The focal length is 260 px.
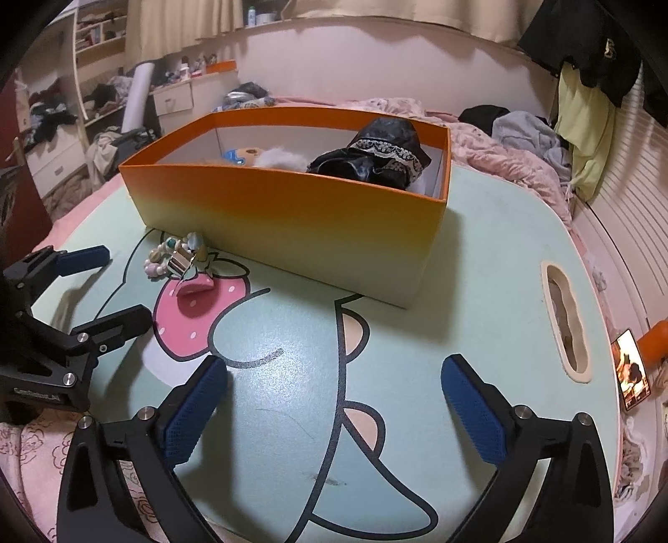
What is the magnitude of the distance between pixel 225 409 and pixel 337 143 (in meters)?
0.230

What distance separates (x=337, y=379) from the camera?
0.118m

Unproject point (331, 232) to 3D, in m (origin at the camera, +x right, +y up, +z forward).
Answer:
(-0.001, 0.024, 0.121)

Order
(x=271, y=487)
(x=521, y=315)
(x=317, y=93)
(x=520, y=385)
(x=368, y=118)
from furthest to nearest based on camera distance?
(x=317, y=93)
(x=368, y=118)
(x=521, y=315)
(x=520, y=385)
(x=271, y=487)

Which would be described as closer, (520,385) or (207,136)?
(520,385)

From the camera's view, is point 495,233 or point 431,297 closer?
point 431,297

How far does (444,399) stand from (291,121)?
25.8 cm

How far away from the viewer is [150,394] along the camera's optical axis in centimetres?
10.6

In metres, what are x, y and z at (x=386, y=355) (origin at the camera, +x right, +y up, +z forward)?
(0.027, -0.036, 0.126)

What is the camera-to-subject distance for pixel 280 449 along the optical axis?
9.6 centimetres

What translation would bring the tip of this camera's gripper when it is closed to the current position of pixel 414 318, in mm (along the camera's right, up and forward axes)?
(45, 17, 11)

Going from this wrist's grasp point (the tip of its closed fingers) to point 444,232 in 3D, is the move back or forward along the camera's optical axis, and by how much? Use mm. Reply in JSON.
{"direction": "forward", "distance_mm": 60}

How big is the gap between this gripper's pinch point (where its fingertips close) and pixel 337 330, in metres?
0.013

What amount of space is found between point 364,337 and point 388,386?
0.096 ft

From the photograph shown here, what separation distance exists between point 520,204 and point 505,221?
0.196 feet

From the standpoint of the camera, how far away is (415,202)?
0.091 metres

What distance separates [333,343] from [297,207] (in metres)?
0.070

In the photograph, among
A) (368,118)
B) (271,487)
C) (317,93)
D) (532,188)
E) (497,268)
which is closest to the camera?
(271,487)

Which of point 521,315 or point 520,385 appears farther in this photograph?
point 521,315

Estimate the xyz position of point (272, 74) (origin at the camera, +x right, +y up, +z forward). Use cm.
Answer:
(-37.7, 128.8, 116.0)

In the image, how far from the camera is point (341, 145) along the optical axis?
219 mm

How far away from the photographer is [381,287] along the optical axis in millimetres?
138

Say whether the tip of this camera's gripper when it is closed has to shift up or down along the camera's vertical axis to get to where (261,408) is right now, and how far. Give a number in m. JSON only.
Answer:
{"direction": "down", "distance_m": 0.022}

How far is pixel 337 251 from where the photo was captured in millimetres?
130

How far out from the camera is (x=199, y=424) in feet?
0.256

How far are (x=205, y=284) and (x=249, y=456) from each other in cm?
10.2

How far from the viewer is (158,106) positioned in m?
1.095
